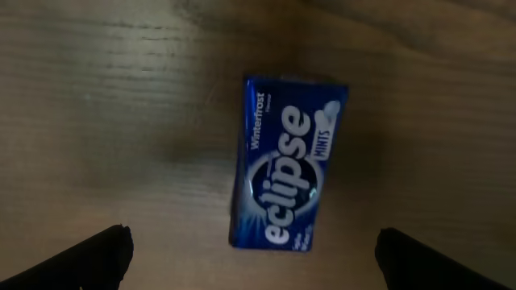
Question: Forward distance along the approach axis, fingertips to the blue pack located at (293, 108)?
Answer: 0.7in from the fingertips.

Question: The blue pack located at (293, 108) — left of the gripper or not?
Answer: Nope.

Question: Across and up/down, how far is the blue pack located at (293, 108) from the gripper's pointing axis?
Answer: Go 0.5in to the right and 1.6in up.

